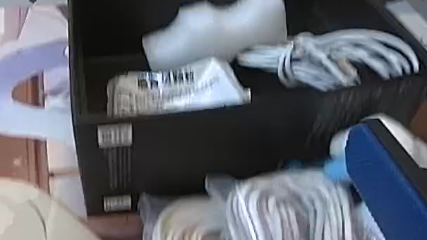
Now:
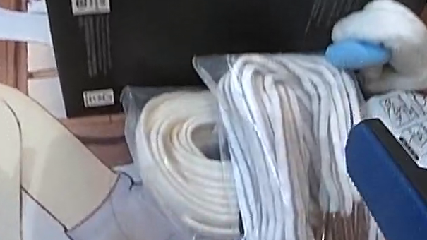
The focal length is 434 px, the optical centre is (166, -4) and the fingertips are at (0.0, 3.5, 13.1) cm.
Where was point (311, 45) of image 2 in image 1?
[310, 157]
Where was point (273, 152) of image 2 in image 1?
out of view
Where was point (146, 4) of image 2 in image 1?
[163, 137]
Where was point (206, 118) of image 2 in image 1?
[214, 224]
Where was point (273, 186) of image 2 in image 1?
out of view
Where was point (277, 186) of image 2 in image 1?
out of view
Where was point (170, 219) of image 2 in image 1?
out of view
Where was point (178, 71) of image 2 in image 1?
[189, 180]
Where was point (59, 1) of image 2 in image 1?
[87, 135]
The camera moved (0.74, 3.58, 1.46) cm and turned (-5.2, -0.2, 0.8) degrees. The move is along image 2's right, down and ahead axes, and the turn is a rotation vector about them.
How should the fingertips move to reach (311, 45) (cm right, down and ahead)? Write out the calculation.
Same point in image 1: (310, 157)
Lens distortion: too large to triangulate
Depth ≈ 18.2 cm
Right of the camera ≈ 6.3 cm
Down from the camera ≈ 2.1 cm
Offset = (right, down, depth) - fingertips = (6.3, 2.1, 18.2) - (0.0, 3.5, 13.1) = (6.3, -1.4, 5.1) cm
Would closing now pinch that exact spot? no
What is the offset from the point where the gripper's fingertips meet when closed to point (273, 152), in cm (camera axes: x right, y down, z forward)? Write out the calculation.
Same point in image 1: out of view, so can't triangulate
Depth ≈ 12.2 cm
Right of the camera ≈ 3.2 cm
Down from the camera ≈ 4.7 cm
Offset = (right, down, depth) - fingertips = (3.2, 4.7, 12.2) - (0.0, 3.5, 13.1) = (3.2, 1.2, -0.9) cm
Would closing now pinch that exact spot? maybe
